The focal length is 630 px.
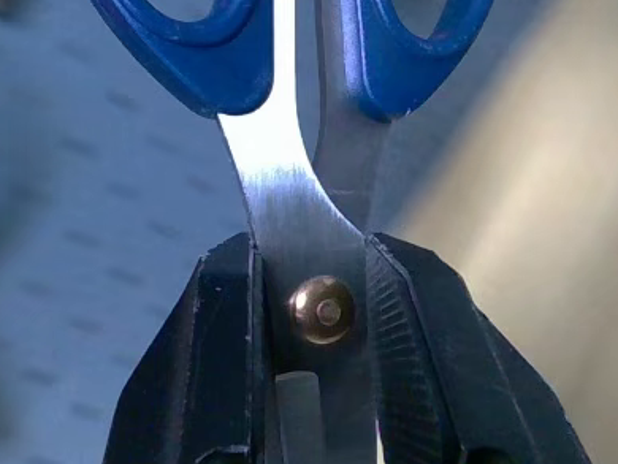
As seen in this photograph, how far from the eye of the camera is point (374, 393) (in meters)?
0.09

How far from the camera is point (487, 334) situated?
7.4 centimetres

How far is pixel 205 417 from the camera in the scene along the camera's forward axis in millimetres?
63

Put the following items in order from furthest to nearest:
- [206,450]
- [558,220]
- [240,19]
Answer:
[558,220] → [240,19] → [206,450]

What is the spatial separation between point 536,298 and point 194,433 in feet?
0.78

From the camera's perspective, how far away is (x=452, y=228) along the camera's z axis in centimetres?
32.0

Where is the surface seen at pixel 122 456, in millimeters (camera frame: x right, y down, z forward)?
(-18, 22, 61)

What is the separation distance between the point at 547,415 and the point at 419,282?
0.070 feet

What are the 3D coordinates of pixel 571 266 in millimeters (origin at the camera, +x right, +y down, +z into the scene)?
(110, 14, 275)

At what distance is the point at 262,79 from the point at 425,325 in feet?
0.14

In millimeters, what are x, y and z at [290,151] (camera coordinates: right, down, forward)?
(-3, -12, 93)

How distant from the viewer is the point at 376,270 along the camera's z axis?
92 mm

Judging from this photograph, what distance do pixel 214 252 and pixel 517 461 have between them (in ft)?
0.16

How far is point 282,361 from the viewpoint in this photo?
9.5 centimetres

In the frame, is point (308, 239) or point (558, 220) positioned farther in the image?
point (558, 220)

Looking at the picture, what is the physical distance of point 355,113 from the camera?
0.320 ft

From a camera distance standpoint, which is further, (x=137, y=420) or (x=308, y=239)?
(x=308, y=239)

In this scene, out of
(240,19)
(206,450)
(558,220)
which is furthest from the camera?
(558,220)

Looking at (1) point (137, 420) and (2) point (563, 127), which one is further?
(2) point (563, 127)

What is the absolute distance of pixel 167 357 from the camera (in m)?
0.07

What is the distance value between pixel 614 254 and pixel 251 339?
238mm

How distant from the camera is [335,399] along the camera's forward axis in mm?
97
